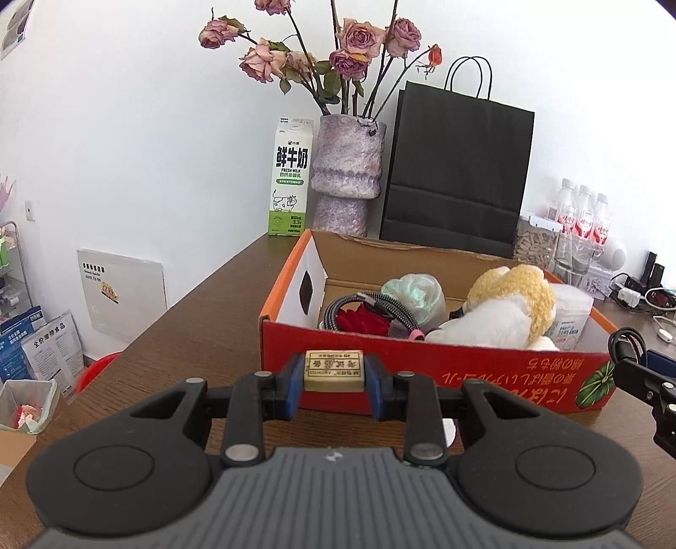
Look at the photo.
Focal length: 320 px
Could you check which is nearer to the camera, the tan block at pixel <334, 370> or the red box at pixel <464, 362>? -> The tan block.
What's the spatial distance between the red box at pixel <464, 362> and the tan block at pixel <334, 370>? In centimeters, please. Round it. Say it as you would aloud. -> Ten centimetres.
how far away is pixel <91, 133> from the camera in this shot
In centimeters, please. Round it. Say it as you would aloud. -> Sixty-seven centimetres.
What's the z-distance of pixel <542, 449> from the camera? In centimeters, please. Round it. Say it as you would aloud. -> Five centimetres.
the depth at pixel <146, 76>? In centimeters, please. Round it. Say it as you would aloud. -> Sixty centimetres.
What's the length of the vector from pixel <542, 449> to pixel <91, 133>? In centimeters, please. Round it. Say it as you would aloud. -> One hundred twelve centimetres.
Please tell me whether pixel <163, 295> or pixel <228, 88> is farther from the camera. -> Pixel <163, 295>.
Is the gap between the camera and pixel <240, 175> smaller than 40 centimetres? -> No.
